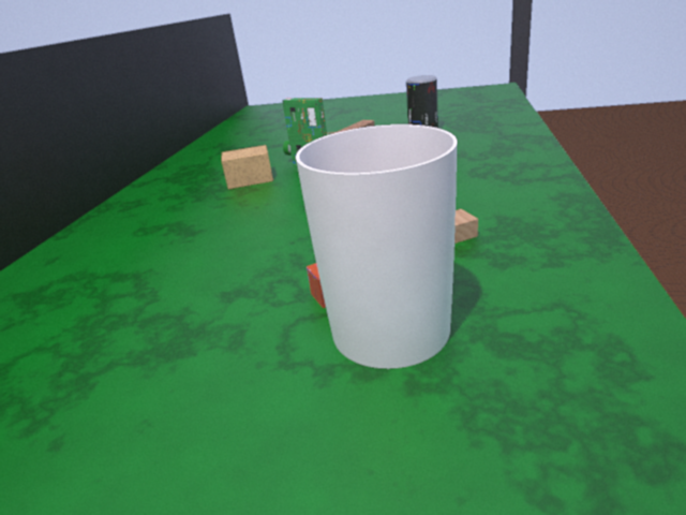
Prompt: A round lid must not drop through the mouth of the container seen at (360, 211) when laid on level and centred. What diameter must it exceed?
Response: ~0.13 meters

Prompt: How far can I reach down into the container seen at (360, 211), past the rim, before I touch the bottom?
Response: ~0.18 meters

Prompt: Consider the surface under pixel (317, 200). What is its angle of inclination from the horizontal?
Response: ~89 deg

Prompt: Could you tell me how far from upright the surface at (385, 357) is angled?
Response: ~3 deg

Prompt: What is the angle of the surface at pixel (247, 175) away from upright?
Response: ~0 deg

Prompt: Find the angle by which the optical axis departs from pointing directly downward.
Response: ~61 deg

